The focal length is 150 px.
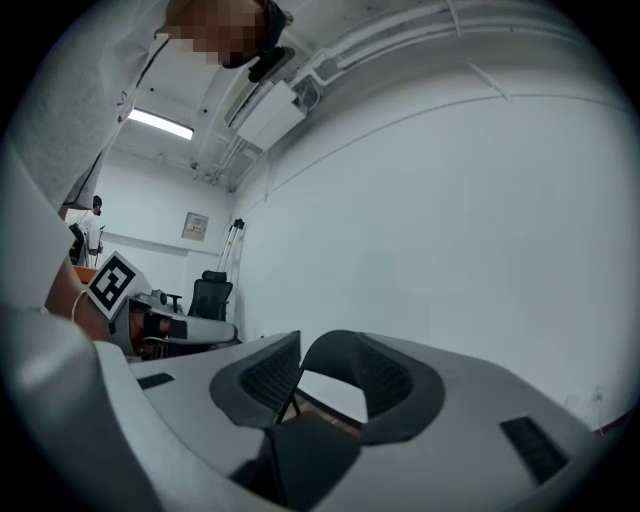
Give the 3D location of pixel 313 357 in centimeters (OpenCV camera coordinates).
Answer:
(-3.0, 38.7, 51.8)

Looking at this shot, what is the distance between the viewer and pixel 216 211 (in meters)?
2.842

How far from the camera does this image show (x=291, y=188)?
1.511 m

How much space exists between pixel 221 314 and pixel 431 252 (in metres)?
2.084

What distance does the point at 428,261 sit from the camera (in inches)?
24.23

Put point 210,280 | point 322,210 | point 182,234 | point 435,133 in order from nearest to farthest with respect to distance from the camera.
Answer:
point 435,133
point 322,210
point 210,280
point 182,234

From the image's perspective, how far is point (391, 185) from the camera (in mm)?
796

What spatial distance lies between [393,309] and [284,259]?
39.48 inches

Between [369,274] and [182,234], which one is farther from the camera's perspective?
[182,234]

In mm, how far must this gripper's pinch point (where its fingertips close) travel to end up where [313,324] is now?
1006

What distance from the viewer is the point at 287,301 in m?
1.245

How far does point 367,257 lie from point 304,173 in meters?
1.109

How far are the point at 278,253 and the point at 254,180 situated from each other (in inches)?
69.77

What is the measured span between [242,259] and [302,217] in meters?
1.359

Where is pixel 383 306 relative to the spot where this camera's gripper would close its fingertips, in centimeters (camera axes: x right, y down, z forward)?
(32.7, 20.4, 62.0)

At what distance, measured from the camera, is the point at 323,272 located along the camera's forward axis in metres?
1.033

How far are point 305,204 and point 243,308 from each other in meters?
1.586

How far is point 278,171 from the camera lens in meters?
1.801

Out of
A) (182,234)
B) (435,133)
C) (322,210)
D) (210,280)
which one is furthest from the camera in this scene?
(182,234)

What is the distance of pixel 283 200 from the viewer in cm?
156.7

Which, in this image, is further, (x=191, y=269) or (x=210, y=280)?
(x=191, y=269)

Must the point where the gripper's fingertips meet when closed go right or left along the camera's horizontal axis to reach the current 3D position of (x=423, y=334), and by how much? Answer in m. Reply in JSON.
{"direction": "right", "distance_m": 0.476}

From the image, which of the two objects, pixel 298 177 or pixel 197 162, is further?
pixel 197 162

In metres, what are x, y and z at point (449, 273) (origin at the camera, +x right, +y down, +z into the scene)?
(0.561, 0.074, 0.545)

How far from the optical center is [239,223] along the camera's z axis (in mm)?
2141

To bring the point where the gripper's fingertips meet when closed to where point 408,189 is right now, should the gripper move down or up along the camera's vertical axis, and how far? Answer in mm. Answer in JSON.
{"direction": "up", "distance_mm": 422}

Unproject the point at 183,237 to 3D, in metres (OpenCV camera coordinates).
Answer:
(-2.702, -0.376, 2.350)
